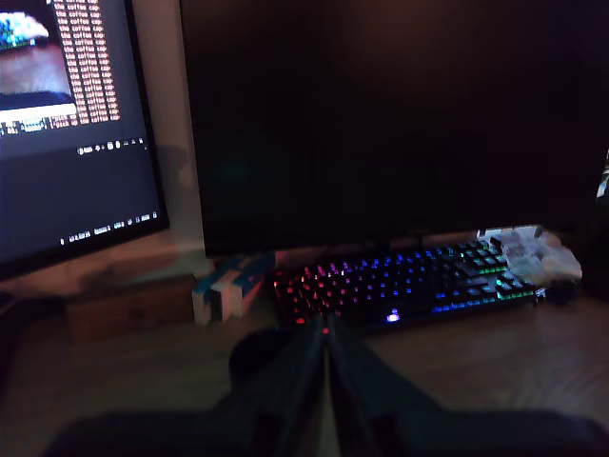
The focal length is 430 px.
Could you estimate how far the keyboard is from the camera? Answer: 56.5 centimeters
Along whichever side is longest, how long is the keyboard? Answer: 33.4 centimeters
